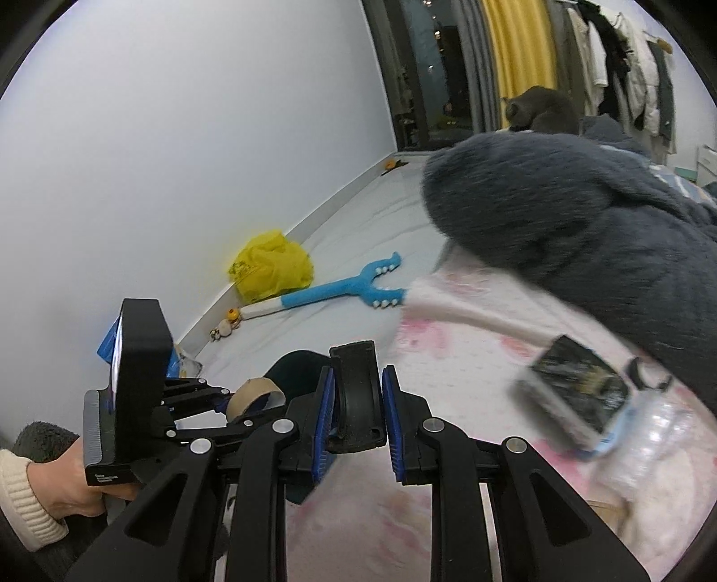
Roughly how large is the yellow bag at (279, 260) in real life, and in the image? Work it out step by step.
Physical size ≈ 31.4 cm
Edges: (230, 275), (307, 253)
Apparent size = √((307 - 230)² + (275 - 253)²) = 80 px
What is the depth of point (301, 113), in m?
1.129
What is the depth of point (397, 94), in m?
1.780
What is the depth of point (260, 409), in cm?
21.5
